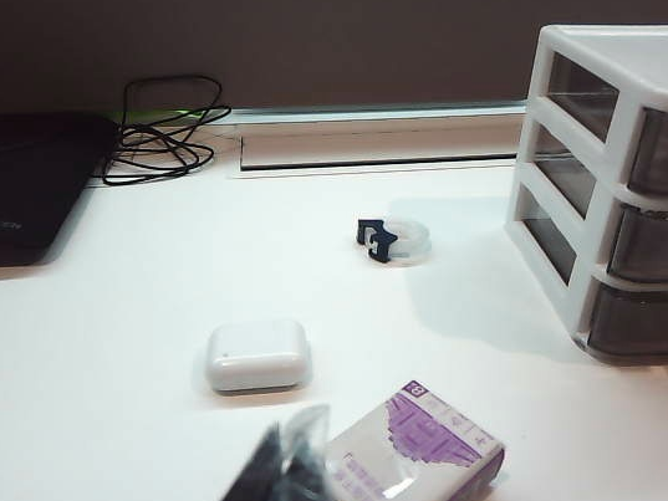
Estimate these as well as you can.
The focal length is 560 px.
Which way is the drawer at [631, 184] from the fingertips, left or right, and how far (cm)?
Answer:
15 cm to the right
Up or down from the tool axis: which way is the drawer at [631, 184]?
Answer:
down
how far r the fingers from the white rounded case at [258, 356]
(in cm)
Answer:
21 cm
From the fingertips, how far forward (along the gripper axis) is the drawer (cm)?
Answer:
19 cm
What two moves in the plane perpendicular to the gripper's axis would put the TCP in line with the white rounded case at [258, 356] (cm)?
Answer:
4 cm to the left, 13 cm down
